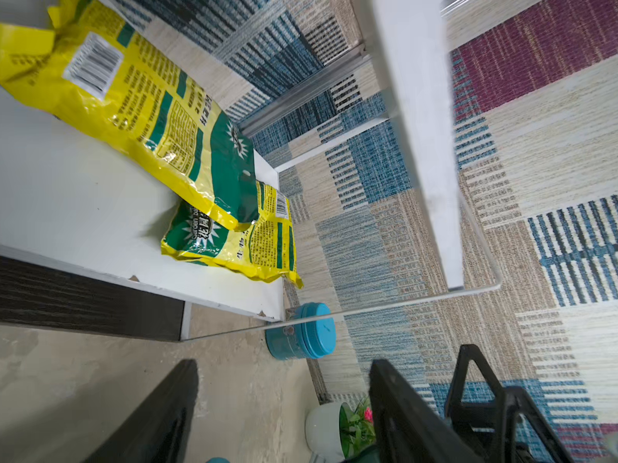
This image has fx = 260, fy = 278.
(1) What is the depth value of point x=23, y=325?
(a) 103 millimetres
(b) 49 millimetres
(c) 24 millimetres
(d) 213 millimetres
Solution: (d)
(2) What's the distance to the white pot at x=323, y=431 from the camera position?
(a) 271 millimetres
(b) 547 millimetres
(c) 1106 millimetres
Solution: (b)
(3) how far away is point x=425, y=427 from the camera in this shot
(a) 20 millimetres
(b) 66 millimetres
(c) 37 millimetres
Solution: (b)
